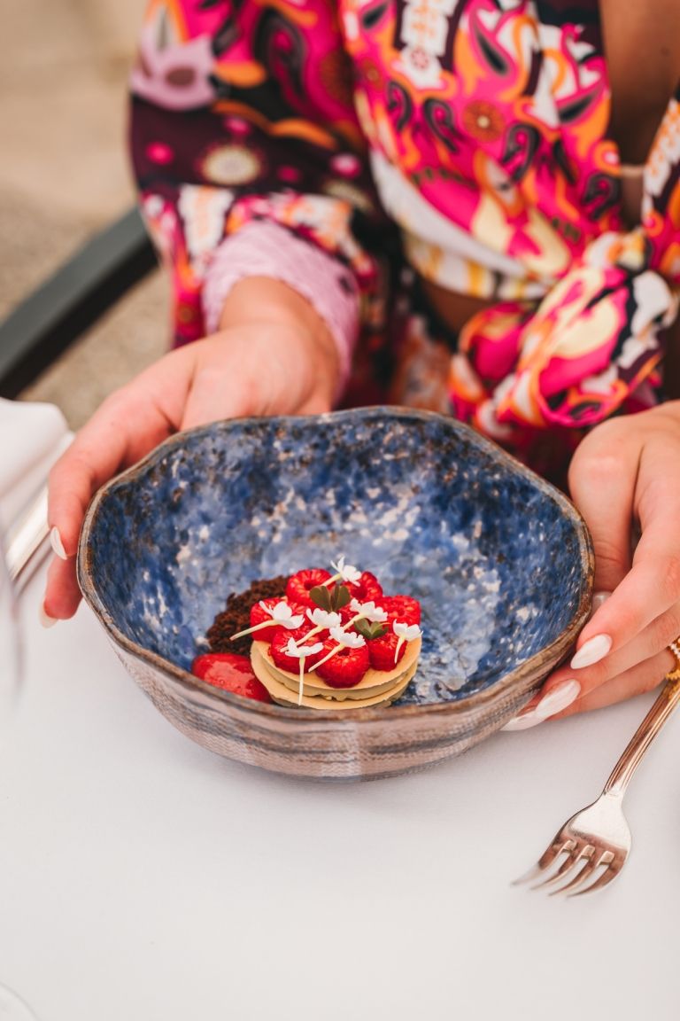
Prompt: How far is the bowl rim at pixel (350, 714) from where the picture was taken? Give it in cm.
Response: ~47.5 centimeters.

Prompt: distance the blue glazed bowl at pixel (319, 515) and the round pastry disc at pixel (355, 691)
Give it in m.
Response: ~0.124 meters.

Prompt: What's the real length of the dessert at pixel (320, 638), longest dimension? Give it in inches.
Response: ~3.0 inches.

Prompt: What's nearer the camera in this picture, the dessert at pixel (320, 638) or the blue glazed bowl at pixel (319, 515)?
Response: The dessert.

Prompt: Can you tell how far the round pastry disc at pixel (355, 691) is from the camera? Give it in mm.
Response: ~542 millimeters.

